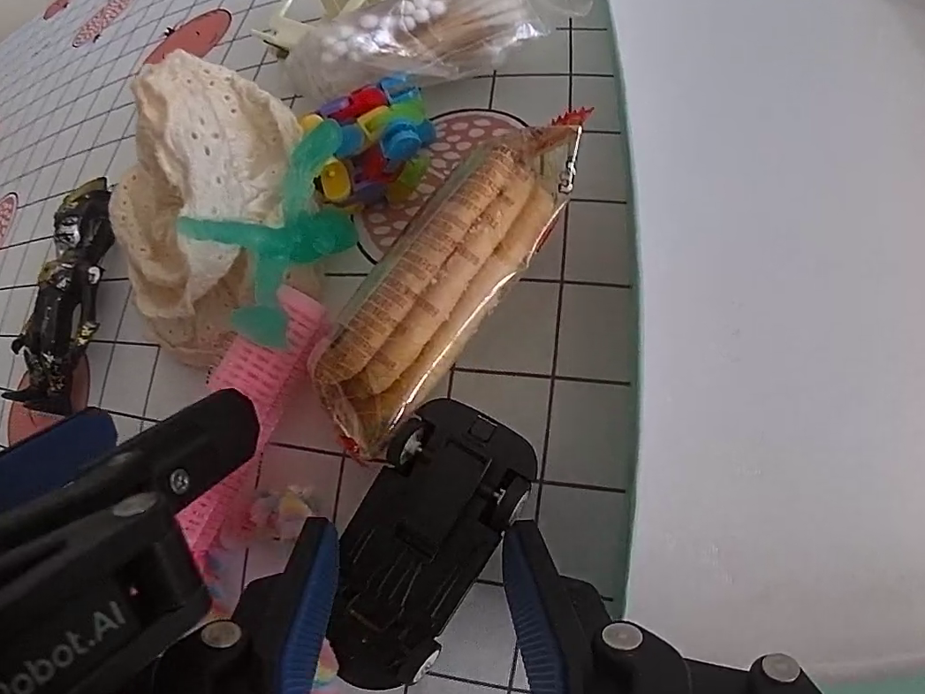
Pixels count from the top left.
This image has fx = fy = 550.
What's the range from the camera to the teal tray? approx. 12.8 centimetres
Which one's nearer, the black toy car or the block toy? the black toy car
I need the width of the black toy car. approx. 3.3 centimetres
